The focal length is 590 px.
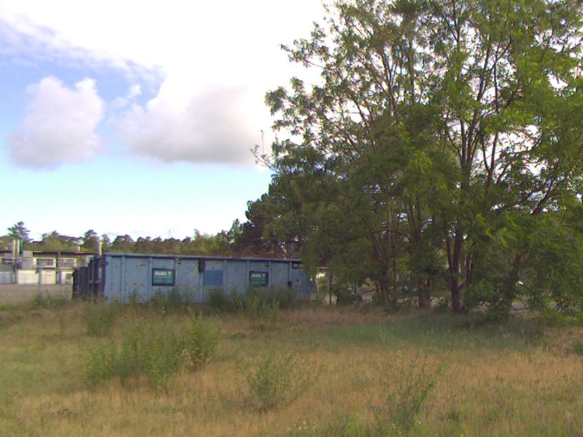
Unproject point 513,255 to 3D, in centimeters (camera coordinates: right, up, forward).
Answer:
(492, -77, 1244)

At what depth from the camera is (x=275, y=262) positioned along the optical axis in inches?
774

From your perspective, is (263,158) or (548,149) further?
(263,158)

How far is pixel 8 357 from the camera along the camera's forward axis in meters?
10.3

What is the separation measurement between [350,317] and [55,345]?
19.9 ft

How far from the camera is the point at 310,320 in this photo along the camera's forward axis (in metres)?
14.1

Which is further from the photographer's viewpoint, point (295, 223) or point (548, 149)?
point (295, 223)

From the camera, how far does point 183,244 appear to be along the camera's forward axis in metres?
18.9

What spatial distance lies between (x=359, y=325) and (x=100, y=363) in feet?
18.7

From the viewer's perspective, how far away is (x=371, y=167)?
12.6 metres

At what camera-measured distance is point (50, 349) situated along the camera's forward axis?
10.9m

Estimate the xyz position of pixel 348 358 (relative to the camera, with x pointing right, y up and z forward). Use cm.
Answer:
(90, -213, 909)

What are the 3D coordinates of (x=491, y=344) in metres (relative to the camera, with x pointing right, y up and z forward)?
(3.62, -2.19, 10.12)

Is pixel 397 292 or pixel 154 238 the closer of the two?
pixel 397 292

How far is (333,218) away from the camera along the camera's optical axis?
16.4m

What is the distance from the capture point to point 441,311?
12.9 meters

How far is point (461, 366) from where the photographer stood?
8.65 meters

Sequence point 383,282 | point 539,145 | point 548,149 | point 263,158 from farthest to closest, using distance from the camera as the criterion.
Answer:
1. point 263,158
2. point 383,282
3. point 539,145
4. point 548,149

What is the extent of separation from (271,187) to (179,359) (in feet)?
29.3

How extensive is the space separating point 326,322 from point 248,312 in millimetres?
1934

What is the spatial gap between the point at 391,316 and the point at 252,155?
29.9ft

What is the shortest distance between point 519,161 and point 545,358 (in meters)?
5.26

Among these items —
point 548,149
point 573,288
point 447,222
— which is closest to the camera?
point 573,288
